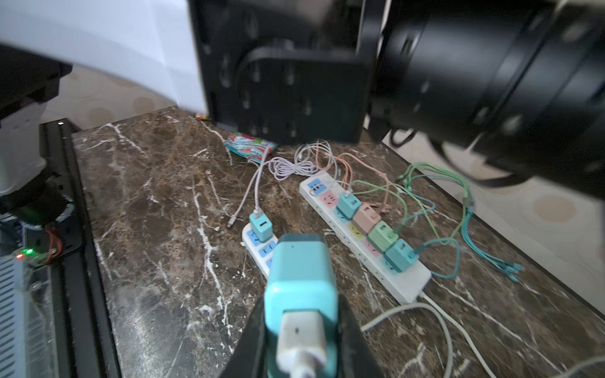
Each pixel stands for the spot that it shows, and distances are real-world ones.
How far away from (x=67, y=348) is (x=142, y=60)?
0.43 m

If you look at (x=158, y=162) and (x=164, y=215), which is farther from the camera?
(x=158, y=162)

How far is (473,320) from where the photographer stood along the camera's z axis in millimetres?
377

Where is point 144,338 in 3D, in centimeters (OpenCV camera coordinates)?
(-23.7, 21.2, 31.6)

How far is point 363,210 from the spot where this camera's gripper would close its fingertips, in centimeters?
32.6

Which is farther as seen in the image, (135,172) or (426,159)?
(426,159)

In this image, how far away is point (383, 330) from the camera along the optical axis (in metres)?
0.35

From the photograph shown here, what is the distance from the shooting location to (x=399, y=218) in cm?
49.2

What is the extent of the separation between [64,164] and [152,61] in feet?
2.02

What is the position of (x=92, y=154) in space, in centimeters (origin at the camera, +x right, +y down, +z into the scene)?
(-50.5, -7.4, 50.8)

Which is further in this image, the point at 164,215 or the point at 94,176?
the point at 94,176

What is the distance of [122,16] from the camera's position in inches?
3.26

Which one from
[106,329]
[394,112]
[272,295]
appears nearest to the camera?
[272,295]

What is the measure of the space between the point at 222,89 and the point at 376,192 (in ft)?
1.62

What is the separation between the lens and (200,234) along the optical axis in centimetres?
41.8

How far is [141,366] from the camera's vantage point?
298mm

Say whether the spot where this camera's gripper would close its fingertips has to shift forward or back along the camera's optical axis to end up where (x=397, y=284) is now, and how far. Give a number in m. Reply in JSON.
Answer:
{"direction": "forward", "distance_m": 0.276}

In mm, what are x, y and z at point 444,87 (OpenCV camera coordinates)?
(57, -37, 84)

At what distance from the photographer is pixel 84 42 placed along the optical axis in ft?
0.31

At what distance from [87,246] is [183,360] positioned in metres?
0.27

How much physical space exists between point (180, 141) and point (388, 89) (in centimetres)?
59.6

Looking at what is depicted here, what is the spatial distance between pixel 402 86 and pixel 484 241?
0.56 m

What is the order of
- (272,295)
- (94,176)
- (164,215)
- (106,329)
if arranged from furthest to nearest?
(94,176), (164,215), (106,329), (272,295)

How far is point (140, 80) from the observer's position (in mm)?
101

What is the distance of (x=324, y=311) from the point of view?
0.236 ft

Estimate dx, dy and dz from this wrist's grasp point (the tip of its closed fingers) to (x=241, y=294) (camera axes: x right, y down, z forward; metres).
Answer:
(-0.104, 0.122, 0.270)

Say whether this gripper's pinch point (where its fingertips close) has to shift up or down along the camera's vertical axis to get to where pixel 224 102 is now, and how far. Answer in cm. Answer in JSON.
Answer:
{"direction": "up", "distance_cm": 8.6}
